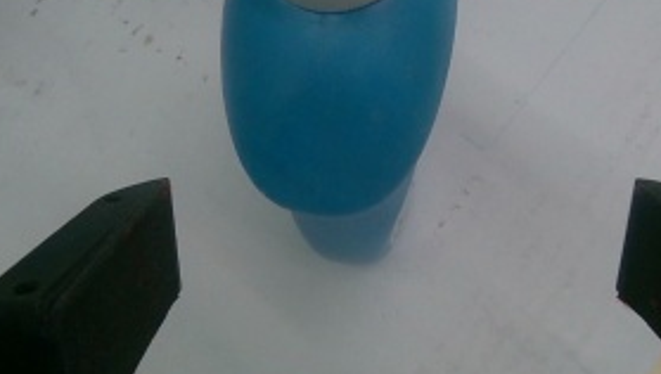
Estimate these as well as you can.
Pixel (x=347, y=372) appears at a camera distance of 10.1 inches.
The distance from pixel (x=81, y=84) to pixel (x=396, y=313) is 8.7 inches.
Of pixel (x=368, y=320) and pixel (x=81, y=84), the one with the larger depth is pixel (x=81, y=84).
Measured from the camera, pixel (x=396, y=313) is 10.1 inches away.
Along the camera's viewing axis, pixel (x=550, y=20) is 10.7 inches out.
Going straight from pixel (x=446, y=200) to pixel (x=493, y=55) covers 3.3 inches.
